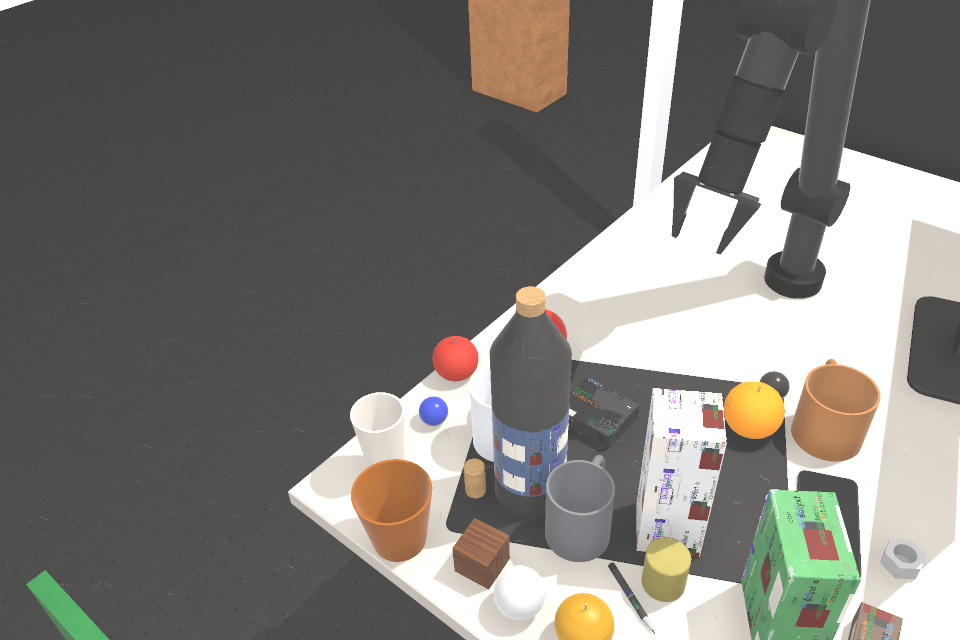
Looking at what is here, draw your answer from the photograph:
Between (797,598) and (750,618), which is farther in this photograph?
(750,618)

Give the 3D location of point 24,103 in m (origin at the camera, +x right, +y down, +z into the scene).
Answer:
(-1.940, -0.922, 3.571)

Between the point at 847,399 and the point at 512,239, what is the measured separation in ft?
5.52

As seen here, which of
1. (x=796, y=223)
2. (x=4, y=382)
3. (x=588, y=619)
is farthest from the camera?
(x=4, y=382)

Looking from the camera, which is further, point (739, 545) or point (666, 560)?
point (739, 545)

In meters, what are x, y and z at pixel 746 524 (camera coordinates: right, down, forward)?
(0.317, 0.243, 0.998)

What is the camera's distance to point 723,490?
1.04 meters

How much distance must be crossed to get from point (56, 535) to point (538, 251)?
1534mm

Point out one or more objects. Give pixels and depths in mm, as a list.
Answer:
- cup (376, 419): 1061 mm
- nut (906, 551): 953 mm

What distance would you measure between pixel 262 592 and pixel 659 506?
3.731 feet

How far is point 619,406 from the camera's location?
1112mm

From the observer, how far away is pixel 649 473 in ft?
2.89

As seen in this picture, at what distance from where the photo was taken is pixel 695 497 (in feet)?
2.94

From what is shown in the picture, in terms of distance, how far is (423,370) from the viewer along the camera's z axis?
88.82 inches

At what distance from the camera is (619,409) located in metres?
1.11

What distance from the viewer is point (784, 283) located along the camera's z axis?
129.5 cm

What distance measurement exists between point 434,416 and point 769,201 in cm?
78.7

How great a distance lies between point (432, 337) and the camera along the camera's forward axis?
2.35 meters
